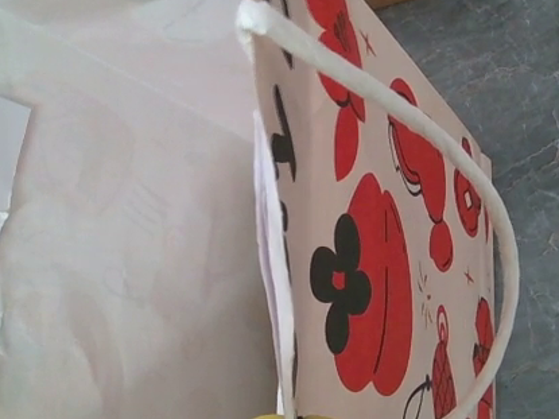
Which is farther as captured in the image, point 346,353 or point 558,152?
point 558,152

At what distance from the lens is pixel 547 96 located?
31.8 centimetres

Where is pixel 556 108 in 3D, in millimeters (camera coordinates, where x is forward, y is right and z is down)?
(314, 167, -61)

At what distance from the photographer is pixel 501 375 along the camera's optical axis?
29.0cm

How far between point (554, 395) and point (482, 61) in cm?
21.0

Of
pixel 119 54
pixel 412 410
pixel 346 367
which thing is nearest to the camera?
pixel 346 367

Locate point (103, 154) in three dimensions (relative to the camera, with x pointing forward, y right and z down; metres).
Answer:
(0.219, -0.072, -0.022)

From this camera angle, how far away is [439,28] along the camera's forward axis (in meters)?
0.363

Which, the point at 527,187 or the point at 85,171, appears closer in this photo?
the point at 85,171

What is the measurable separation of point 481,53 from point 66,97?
0.860 ft

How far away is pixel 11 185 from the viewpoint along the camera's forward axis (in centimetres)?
19.1

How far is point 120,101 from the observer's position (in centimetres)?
21.8

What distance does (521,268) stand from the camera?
11.80 inches

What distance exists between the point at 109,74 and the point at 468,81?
234 millimetres

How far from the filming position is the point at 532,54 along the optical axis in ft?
1.080

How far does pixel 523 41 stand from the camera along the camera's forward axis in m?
0.334

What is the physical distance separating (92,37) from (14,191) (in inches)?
2.42
